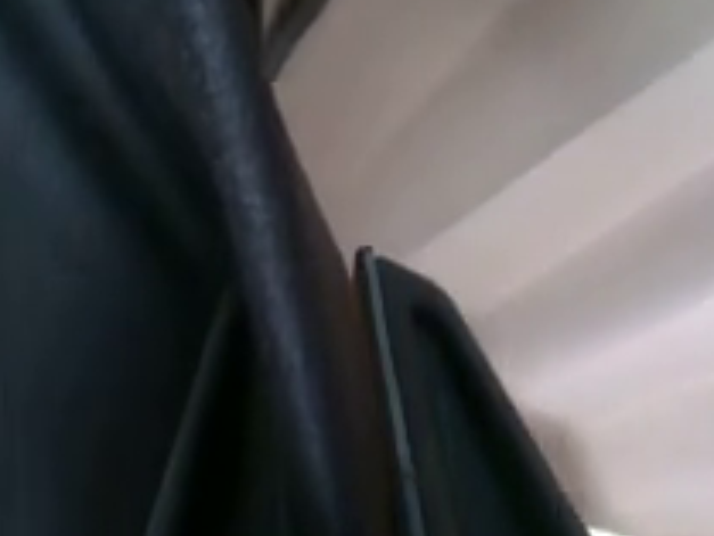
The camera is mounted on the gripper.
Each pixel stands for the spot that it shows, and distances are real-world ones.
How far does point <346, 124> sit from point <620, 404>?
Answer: ~39.4 centimeters.
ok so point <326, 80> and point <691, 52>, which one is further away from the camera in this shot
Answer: Point <326, 80>.
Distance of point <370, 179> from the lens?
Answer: ~114.2 centimeters.
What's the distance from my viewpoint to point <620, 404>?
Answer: ~114.0 centimeters.
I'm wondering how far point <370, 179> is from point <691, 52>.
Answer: ~42.0 centimeters.
